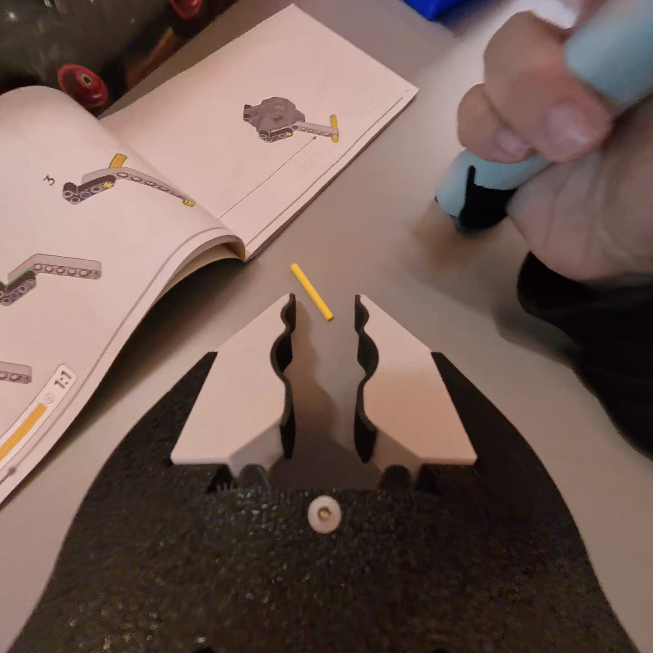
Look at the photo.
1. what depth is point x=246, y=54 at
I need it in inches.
approx. 8.0 in
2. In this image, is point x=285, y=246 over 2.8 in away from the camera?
yes
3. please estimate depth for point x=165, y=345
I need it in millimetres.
approx. 144 mm
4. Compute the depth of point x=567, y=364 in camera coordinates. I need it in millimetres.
approx. 175 mm
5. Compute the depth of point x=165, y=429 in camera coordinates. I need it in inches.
approx. 2.7 in
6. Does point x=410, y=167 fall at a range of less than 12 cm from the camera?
no
